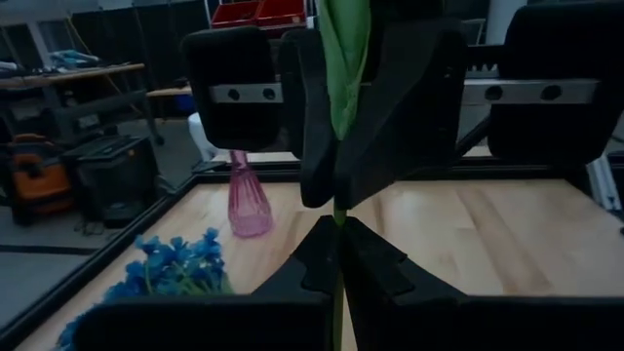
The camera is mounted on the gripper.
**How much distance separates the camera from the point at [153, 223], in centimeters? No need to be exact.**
55 cm

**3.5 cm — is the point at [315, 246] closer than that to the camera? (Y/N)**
N

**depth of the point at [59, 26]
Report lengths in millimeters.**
4080 mm

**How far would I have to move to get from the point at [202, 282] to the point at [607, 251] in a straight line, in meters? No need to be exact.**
0.48 m

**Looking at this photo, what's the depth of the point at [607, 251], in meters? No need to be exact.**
0.39 m

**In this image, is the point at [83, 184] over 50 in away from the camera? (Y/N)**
Y

